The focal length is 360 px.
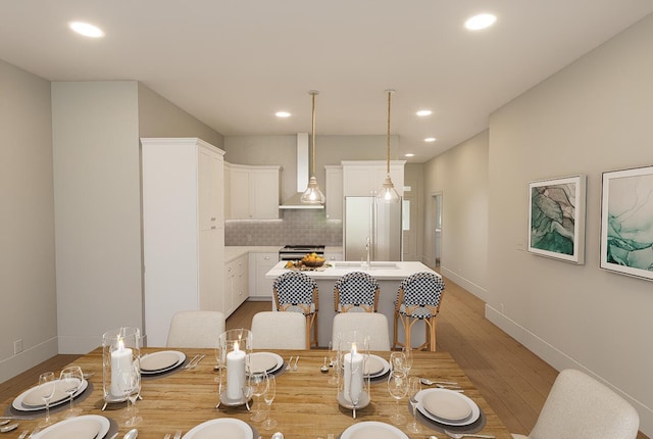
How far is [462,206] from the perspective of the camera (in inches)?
297

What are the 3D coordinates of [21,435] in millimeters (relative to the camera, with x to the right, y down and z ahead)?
(-1060, 751, 1268)

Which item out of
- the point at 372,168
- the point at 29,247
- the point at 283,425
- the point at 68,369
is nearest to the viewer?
the point at 283,425

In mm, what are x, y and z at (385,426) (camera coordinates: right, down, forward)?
(210, 741, 1306)

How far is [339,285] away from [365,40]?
221 cm

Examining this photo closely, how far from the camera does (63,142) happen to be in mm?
3893

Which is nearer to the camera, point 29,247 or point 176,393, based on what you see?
point 176,393

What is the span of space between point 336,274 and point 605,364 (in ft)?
8.00

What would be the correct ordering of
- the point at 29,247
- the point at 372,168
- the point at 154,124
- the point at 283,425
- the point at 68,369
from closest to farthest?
the point at 283,425
the point at 68,369
the point at 29,247
the point at 154,124
the point at 372,168

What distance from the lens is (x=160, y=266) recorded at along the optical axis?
158 inches

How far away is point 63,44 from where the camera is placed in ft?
9.94

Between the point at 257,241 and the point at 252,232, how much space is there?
20cm

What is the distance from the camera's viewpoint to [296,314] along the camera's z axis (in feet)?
7.79

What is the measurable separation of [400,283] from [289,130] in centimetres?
351

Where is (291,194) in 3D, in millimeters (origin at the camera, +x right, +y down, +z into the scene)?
(-649, -461, 6711)

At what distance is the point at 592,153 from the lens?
3.17 m

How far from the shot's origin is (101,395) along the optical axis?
1555 mm

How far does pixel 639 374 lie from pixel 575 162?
181cm

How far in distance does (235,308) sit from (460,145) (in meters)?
5.52

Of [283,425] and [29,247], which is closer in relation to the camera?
[283,425]

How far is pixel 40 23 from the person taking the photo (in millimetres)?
2693

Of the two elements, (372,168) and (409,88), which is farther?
(372,168)

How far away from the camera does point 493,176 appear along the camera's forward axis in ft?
16.8
